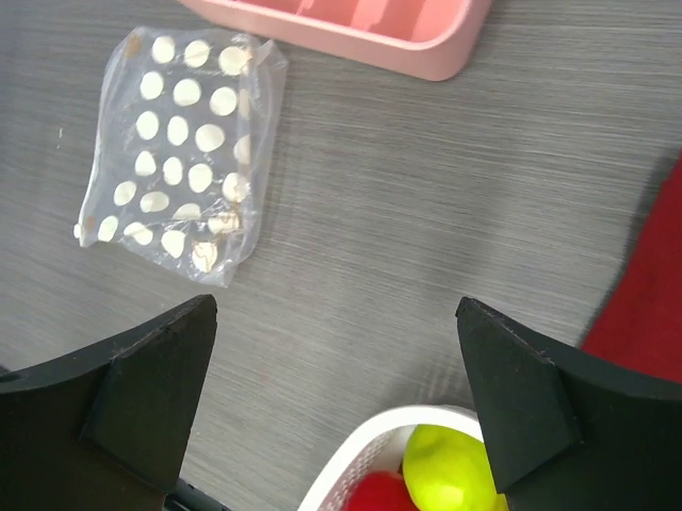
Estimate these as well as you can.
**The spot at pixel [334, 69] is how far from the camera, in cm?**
38.6 centimeters

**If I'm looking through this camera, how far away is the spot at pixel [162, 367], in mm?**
105 millimeters

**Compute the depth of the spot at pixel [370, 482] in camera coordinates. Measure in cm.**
31.5 centimeters

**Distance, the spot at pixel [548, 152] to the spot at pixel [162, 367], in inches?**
12.3 inches

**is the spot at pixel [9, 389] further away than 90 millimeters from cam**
no

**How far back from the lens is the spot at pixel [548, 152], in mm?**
316 millimeters

